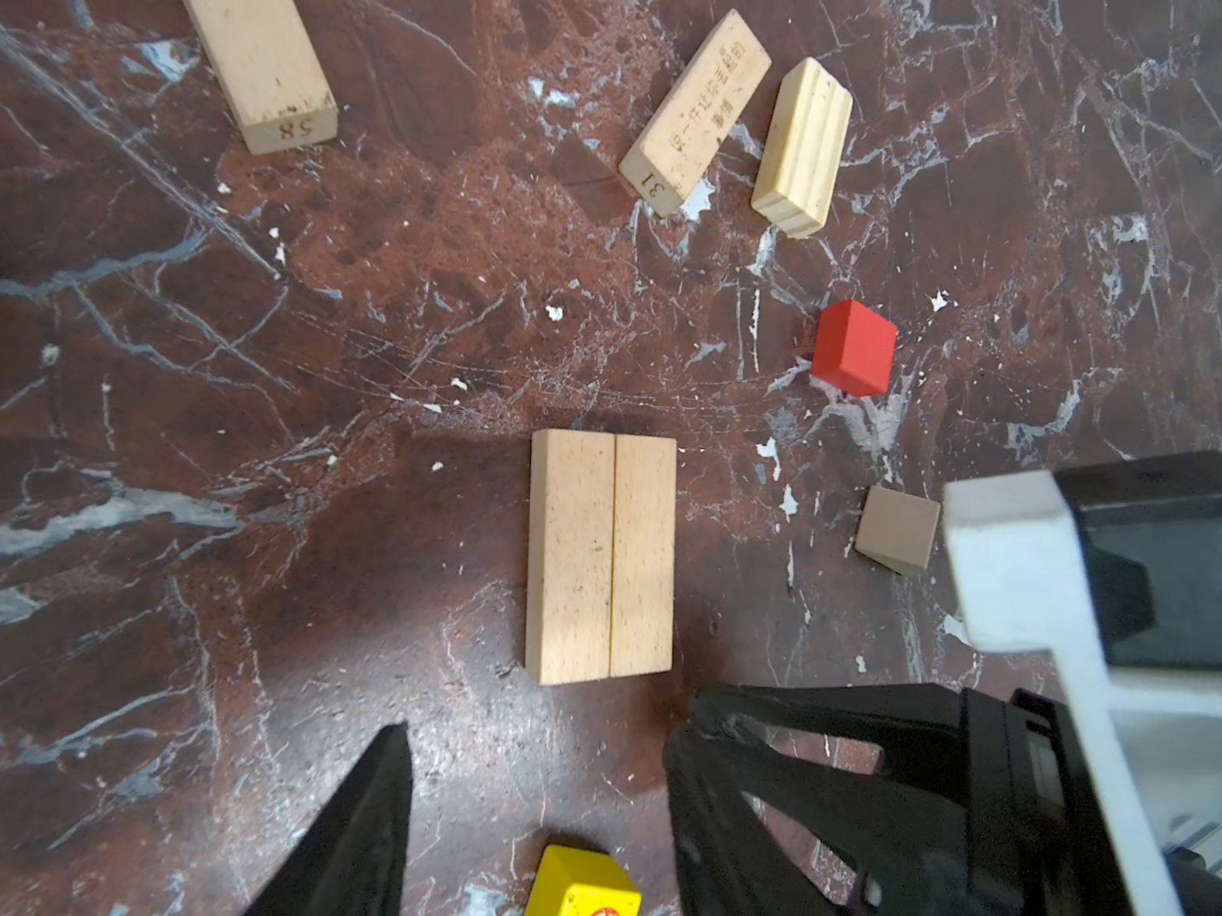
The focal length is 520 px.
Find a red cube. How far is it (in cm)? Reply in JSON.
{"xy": [854, 333], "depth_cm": 22.2}
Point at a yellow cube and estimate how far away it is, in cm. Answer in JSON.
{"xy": [586, 894], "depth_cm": 16.1}
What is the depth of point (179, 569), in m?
0.138
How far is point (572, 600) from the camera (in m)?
0.167
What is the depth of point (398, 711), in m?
0.159
